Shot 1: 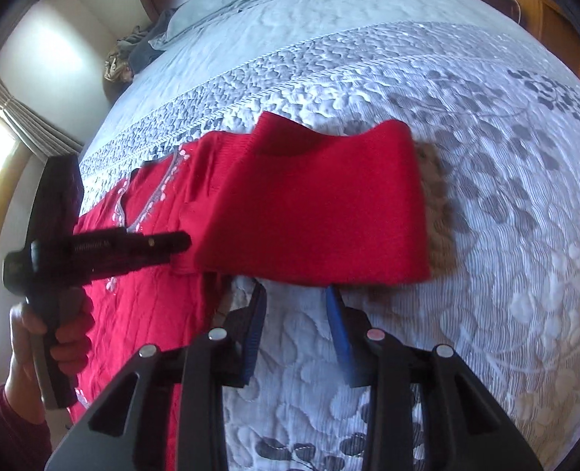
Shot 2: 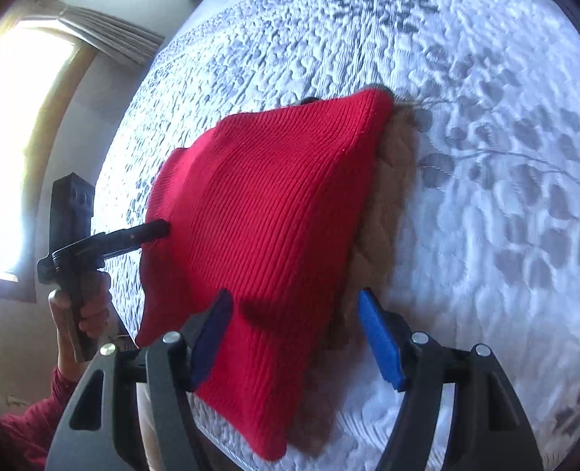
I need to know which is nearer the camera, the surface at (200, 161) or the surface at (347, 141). I'd say the surface at (347, 141).
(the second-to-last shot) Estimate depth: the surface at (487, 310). About 9.6 cm.
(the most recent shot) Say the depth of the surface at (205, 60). Estimated at 34.0 cm.
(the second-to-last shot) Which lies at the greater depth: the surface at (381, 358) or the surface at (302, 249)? My answer is the surface at (302, 249).
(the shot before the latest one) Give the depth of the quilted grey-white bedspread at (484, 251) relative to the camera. Its depth is about 10.9 cm.
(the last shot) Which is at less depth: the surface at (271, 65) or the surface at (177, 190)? That's the surface at (177, 190).
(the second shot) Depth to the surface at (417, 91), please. The depth is 13.9 cm.
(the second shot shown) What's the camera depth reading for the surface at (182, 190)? 18.9 cm from the camera.
